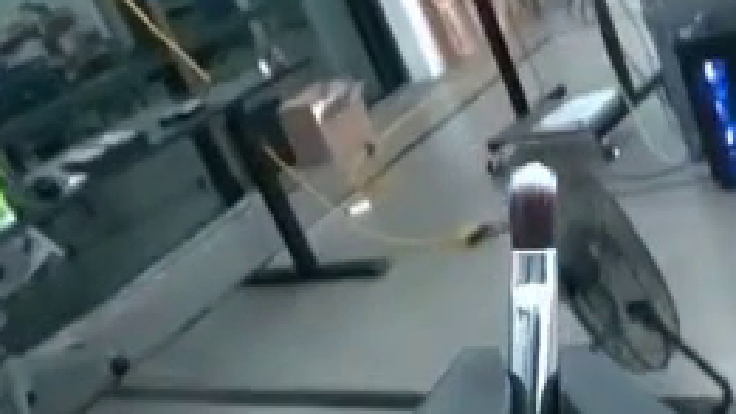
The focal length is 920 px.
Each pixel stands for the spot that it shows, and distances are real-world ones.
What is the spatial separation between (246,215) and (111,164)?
183.7 cm

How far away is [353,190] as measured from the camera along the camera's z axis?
3.980m

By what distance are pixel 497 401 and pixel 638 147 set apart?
3231 millimetres

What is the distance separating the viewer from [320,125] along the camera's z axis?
4250 mm

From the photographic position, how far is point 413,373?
2405mm

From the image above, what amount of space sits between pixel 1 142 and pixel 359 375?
200.5 cm

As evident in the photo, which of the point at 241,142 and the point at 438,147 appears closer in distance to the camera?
the point at 241,142

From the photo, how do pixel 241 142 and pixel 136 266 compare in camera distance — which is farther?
pixel 136 266

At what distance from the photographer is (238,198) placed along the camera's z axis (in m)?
4.405

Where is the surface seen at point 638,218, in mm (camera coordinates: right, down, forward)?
(816, 34, 2683)

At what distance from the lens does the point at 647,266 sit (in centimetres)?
164.8

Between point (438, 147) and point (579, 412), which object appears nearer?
point (579, 412)

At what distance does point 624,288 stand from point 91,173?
4.865 feet

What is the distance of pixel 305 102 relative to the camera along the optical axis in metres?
4.375

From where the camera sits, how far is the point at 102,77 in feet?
13.341

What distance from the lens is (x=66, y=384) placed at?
3.261m

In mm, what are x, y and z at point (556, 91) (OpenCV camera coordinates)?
(801, -485, 3797)

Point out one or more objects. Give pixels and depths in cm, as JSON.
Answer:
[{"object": "brush", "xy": [531, 291], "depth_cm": 10.2}]
